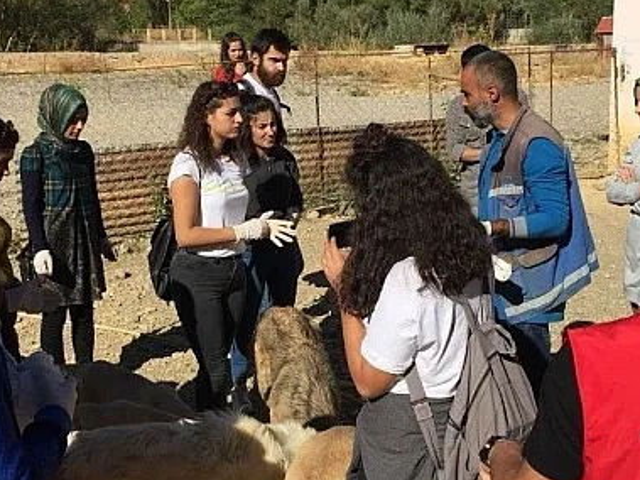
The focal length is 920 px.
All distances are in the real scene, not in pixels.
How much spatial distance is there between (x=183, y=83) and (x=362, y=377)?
79.7 feet

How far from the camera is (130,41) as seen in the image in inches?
1858

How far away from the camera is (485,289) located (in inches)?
108

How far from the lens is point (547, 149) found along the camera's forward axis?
387 centimetres

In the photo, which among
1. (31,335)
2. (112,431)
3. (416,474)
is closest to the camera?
(416,474)

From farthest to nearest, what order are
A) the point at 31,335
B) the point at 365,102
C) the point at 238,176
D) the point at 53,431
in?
the point at 365,102 > the point at 31,335 > the point at 238,176 > the point at 53,431

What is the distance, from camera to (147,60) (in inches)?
1236

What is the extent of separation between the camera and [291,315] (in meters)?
4.90

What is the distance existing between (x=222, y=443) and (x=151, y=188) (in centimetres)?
676

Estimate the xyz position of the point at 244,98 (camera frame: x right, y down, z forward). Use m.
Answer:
(-0.41, -0.77, 5.03)

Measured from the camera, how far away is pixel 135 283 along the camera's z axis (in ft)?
27.4

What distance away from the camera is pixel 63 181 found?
200 inches

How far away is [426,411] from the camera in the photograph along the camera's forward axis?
8.63ft

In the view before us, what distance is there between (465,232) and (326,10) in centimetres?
4300

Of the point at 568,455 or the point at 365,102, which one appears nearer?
the point at 568,455

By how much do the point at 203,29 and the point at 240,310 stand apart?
48.5m

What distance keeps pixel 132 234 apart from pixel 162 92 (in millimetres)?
15468

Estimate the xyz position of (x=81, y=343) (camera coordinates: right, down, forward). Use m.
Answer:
(-1.41, 0.61, 5.42)

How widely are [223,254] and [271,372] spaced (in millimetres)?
652

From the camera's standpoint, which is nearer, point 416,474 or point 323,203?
point 416,474

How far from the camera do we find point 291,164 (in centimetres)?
547

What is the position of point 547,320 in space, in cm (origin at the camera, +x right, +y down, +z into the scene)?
(101, 36, 408)

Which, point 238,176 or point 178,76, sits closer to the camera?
point 238,176
